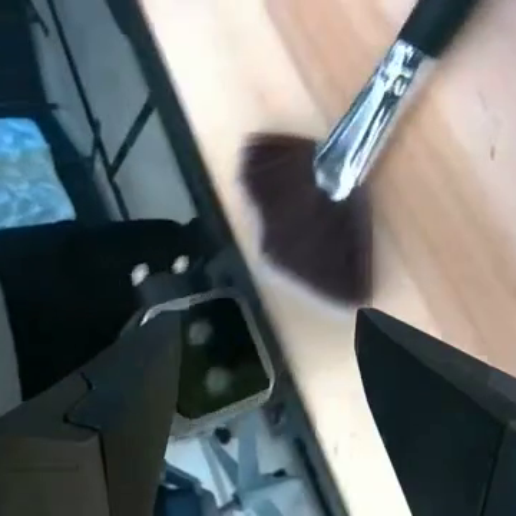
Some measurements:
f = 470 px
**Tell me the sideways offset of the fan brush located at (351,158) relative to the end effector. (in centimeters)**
right 2.4 cm

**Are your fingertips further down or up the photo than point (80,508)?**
up

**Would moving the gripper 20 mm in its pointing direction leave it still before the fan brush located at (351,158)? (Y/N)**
Y

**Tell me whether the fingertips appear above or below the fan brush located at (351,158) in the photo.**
below

